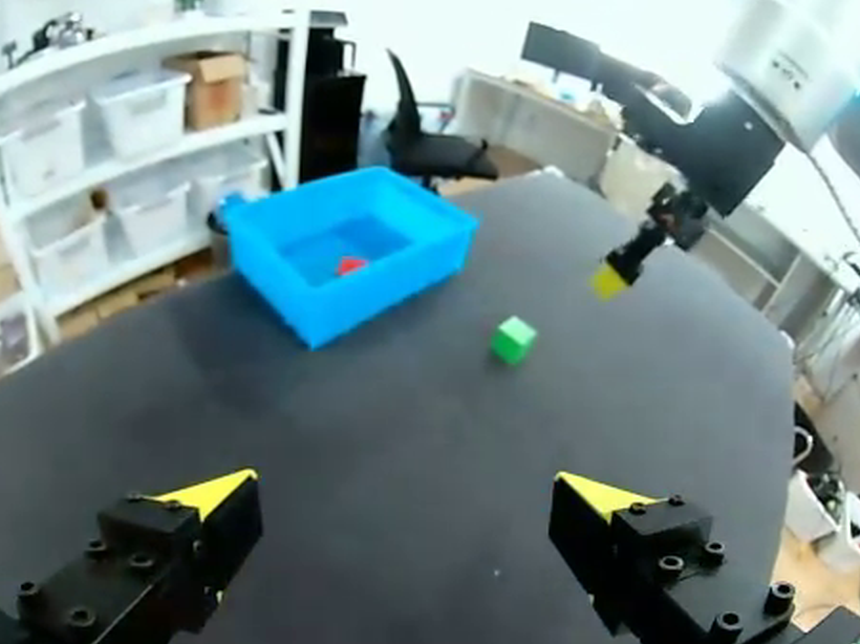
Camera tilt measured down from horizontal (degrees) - 42°
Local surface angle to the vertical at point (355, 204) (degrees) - 4°
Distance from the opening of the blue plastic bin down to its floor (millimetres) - 68 mm
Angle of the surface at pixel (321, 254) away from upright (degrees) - 87°
